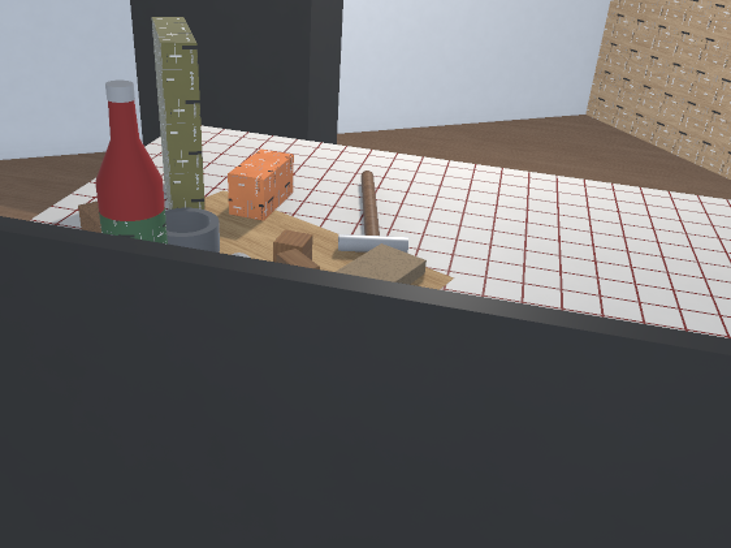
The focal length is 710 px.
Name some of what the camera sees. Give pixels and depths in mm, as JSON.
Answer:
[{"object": "box", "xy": [260, 184], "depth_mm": 1167}, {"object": "hammer", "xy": [370, 224], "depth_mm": 1156}]

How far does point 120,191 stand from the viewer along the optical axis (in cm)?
81.2

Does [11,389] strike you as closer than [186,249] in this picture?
No

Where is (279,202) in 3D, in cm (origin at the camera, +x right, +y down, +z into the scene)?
(-15.2, -12.6, 124.9)

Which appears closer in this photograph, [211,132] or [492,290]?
[492,290]

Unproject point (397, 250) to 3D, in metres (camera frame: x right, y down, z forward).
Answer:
(0.049, -0.036, 1.083)

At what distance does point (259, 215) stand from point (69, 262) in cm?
70.0

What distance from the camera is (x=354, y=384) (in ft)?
1.632

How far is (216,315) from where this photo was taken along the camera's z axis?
19.51 inches

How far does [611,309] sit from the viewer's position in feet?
3.346

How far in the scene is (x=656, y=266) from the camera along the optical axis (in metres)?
1.148

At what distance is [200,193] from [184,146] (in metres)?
0.082

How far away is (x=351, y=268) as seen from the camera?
1.024 meters

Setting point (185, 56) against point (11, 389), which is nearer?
point (11, 389)

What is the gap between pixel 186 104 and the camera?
1.057 meters

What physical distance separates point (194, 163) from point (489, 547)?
0.769 meters

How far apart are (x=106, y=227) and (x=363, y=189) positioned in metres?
0.554

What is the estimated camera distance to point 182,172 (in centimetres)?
110.6
